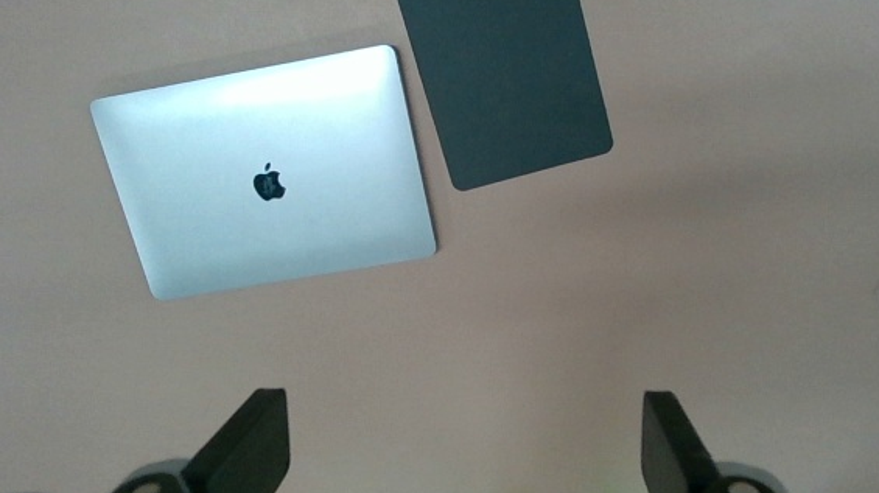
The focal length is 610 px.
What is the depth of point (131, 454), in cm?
68.0
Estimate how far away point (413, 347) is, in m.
0.650
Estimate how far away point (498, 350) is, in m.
0.651
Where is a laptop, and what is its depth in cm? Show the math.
Pixel: (274, 173)
Edge pixels: (121, 204), (415, 149)
Size in the image = sqrt((415 - 121)^2 + (204 - 149)^2) = 299 px
Physical size ≈ 30.5 cm
Depth = focal length * physical size / size in the image = 610 * 30.5 / 299 = 62.2 cm
